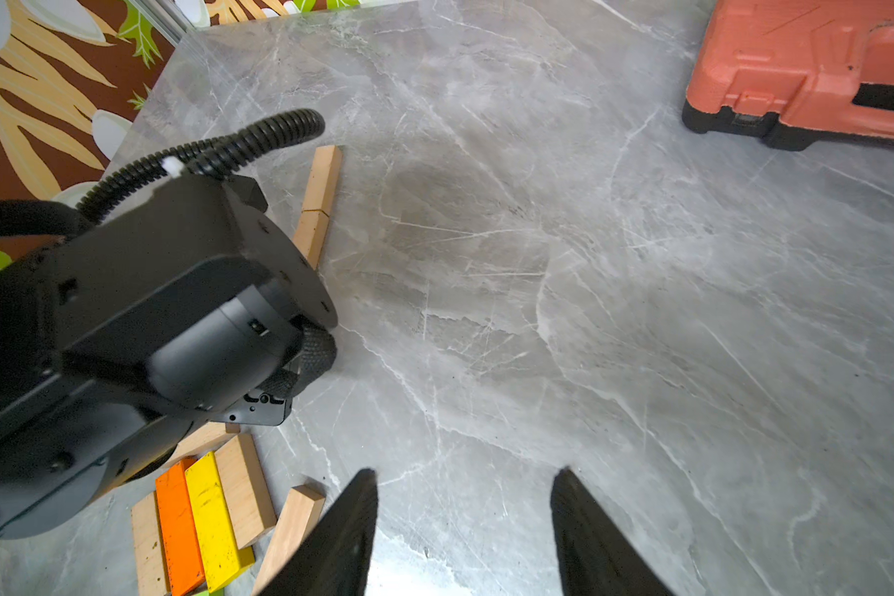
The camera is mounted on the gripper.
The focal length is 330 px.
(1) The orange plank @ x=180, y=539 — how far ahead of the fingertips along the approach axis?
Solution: Depth-wise, along the approach, the orange plank @ x=180, y=539 lies in front of the fingers by 3.6in.
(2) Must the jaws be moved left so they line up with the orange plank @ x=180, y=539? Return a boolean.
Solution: true
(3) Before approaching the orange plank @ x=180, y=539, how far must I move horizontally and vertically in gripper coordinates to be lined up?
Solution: The in-plane displacement from the gripper axis to the orange plank @ x=180, y=539 amounts to 8.8in to the left and 7.5in down.
